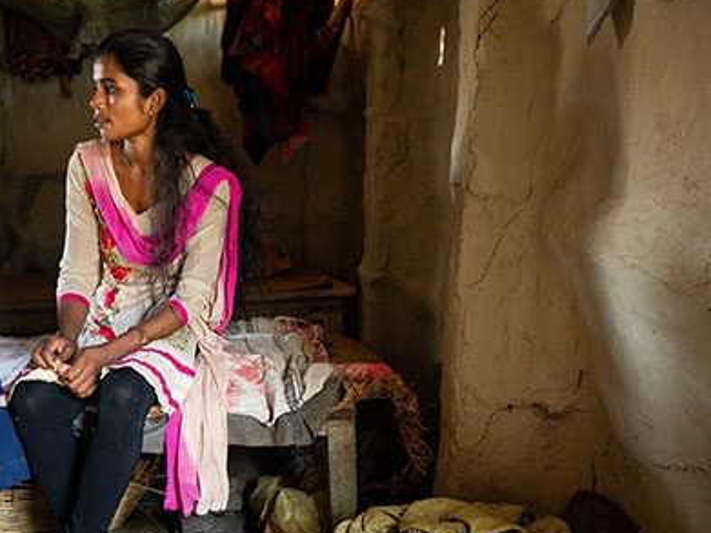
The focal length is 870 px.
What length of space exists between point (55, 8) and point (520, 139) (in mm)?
2831

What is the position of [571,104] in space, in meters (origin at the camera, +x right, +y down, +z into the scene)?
(0.59, -0.44, 2.44)

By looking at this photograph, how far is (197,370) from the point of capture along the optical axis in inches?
101

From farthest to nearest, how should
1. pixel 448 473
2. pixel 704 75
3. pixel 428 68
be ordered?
1. pixel 428 68
2. pixel 448 473
3. pixel 704 75

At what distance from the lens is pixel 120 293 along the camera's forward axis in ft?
8.73

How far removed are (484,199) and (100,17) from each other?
2587 mm

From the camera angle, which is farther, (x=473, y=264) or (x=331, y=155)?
(x=331, y=155)

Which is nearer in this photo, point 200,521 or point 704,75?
point 704,75

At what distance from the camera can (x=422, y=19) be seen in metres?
3.67

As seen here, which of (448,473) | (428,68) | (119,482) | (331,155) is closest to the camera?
(119,482)

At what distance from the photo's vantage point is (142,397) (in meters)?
2.32

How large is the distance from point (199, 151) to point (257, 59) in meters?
1.53

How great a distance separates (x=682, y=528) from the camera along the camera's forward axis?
6.94 ft

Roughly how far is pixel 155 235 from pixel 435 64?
1455 millimetres

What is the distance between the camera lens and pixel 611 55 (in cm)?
220

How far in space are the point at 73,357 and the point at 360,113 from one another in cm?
276

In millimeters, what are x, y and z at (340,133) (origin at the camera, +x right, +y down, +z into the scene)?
(-85, -756, 5009)

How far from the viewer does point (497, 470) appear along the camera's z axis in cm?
267

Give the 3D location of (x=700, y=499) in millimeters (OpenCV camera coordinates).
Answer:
(796, 537, 2016)

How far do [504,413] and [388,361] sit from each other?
4.17 ft

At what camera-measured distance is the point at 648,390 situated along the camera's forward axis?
2.16m

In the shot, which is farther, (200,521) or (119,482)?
(200,521)

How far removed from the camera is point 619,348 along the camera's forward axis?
227cm
